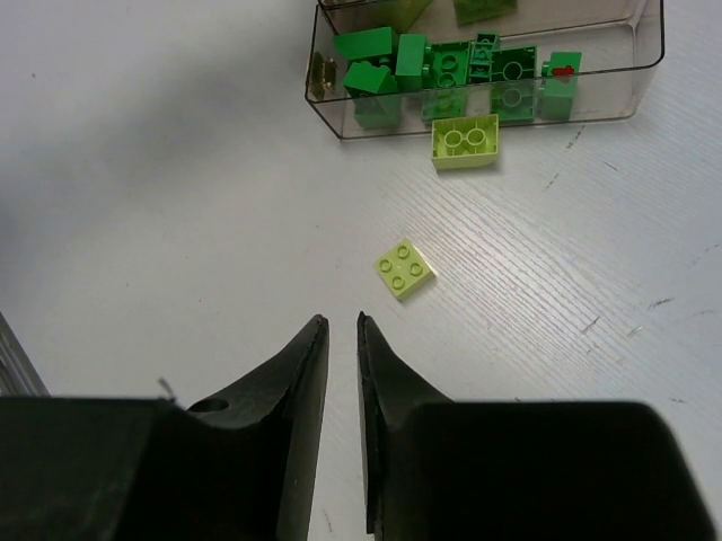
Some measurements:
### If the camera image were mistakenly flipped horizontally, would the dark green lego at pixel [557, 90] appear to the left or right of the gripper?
Left.

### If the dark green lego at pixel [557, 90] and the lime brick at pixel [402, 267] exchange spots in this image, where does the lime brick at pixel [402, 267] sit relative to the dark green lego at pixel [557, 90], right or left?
Right.

